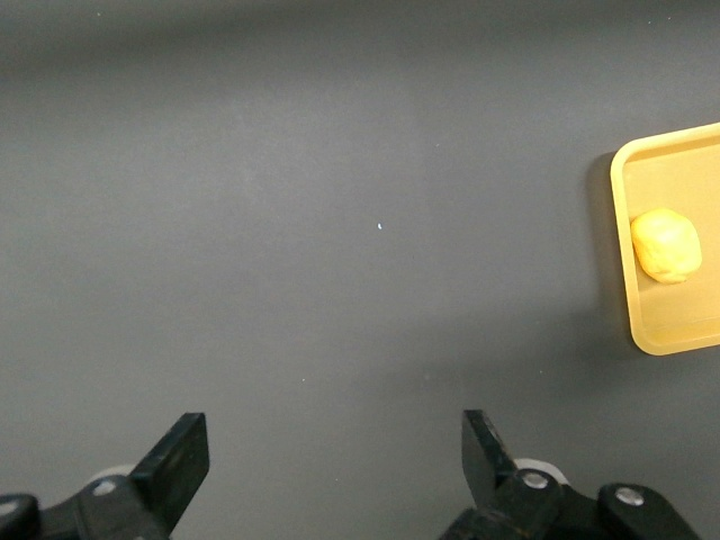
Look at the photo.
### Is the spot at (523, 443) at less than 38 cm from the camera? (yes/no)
no

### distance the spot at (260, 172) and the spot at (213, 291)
0.161 m

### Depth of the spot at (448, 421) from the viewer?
0.571 m

